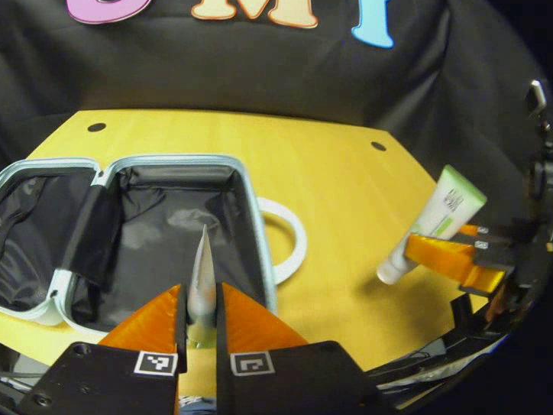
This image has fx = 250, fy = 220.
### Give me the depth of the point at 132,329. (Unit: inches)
3.1 inches or so.

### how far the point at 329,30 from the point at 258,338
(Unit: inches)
Around 31.0 inches, point to point.

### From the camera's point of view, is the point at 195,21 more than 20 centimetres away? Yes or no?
Yes.

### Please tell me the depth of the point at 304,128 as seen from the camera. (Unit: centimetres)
I'd estimate 72.6 centimetres.

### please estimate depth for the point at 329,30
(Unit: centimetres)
Roughly 52.6 centimetres from the viewpoint.

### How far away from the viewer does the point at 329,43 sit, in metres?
0.564 metres from the camera.

